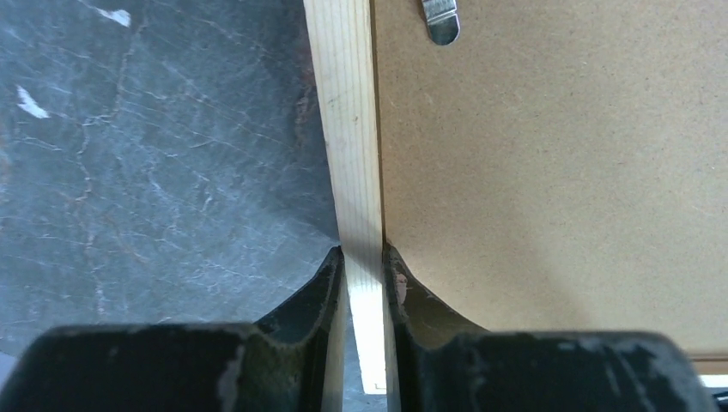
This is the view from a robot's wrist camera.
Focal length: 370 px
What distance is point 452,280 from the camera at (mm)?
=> Approximately 177mm.
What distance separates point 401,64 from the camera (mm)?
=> I'd estimate 112mm.
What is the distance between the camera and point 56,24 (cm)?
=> 10.5cm or so.
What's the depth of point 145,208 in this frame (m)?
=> Looks like 0.148m.
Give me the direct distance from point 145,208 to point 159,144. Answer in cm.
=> approx 3.3cm
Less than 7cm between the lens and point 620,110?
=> Nope.
